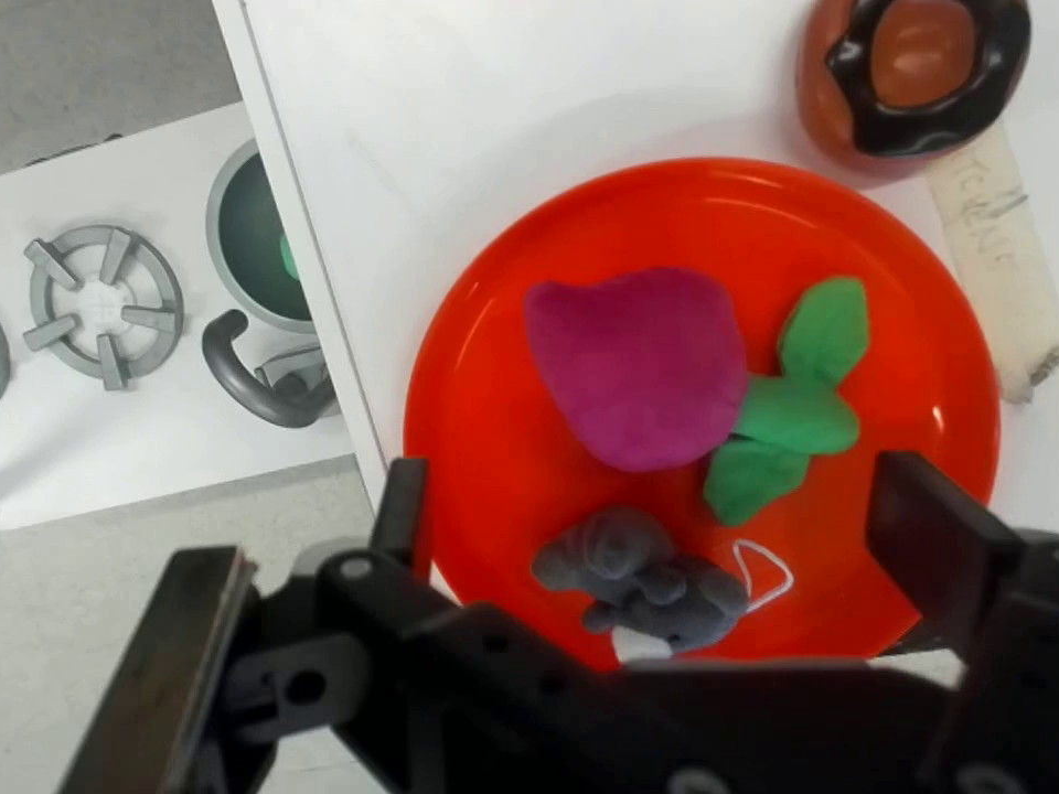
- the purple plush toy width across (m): 0.059
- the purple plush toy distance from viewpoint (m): 0.227
